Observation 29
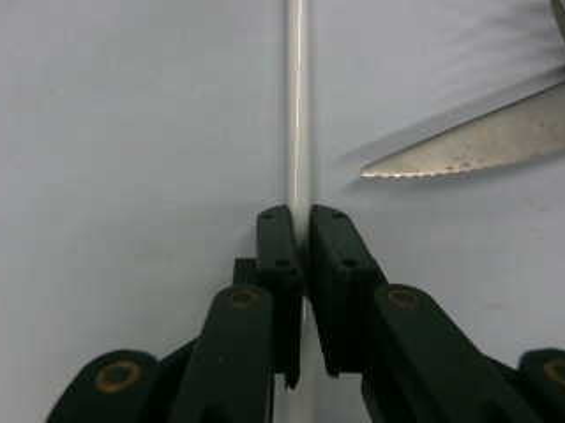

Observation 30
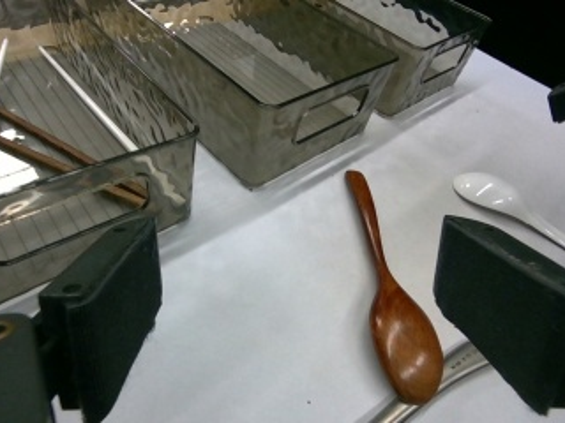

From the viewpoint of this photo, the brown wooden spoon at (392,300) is 23cm away.
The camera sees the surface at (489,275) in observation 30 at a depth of 8cm.
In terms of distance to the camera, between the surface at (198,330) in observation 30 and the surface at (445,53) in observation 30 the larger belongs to the surface at (445,53) in observation 30.
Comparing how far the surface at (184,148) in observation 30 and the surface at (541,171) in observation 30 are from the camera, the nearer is the surface at (184,148) in observation 30.
